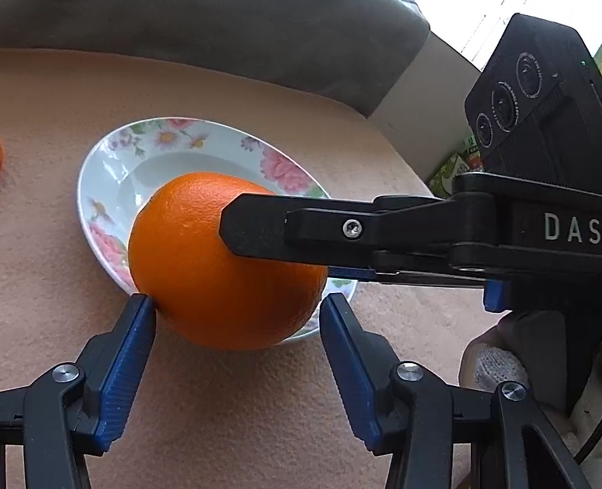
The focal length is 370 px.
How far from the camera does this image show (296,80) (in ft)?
1.438

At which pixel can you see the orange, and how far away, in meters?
(198,269), 0.104 meters

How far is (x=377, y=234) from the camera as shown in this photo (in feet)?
0.289

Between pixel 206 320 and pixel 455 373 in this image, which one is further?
pixel 455 373

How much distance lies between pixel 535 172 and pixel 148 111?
28.5 centimetres

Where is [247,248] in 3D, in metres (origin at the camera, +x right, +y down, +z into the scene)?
(-0.015, 0.001, 0.102)

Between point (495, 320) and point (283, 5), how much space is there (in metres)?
0.407

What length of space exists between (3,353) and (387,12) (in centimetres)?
51.3

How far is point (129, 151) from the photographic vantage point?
0.211 m

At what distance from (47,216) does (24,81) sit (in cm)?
15.1

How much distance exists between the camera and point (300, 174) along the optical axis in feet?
0.922

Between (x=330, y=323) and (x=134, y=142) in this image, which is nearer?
(x=330, y=323)

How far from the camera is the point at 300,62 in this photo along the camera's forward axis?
16.39 inches

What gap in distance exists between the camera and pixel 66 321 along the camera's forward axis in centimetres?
14.6

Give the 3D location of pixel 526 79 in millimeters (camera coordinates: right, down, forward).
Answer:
(93, -61, 116)

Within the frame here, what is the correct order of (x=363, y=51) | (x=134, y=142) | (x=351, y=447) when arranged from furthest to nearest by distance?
(x=363, y=51)
(x=134, y=142)
(x=351, y=447)

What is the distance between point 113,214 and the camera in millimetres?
180

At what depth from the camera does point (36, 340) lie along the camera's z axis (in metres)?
0.131
